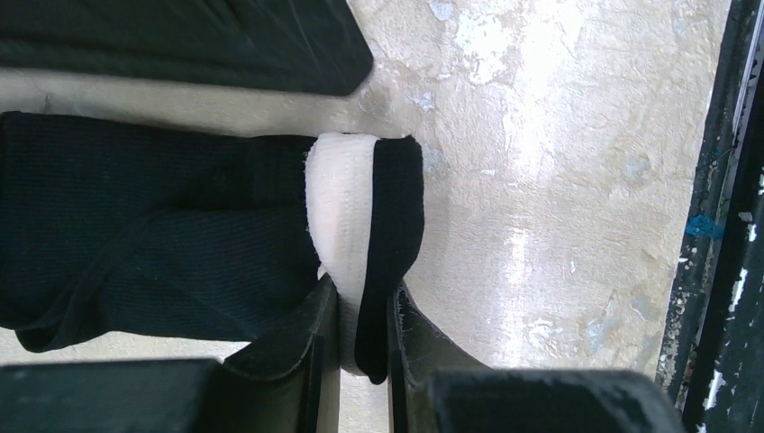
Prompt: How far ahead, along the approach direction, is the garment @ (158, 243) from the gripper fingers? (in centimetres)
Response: Approx. 1 centimetre

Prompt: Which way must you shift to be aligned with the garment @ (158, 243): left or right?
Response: Left

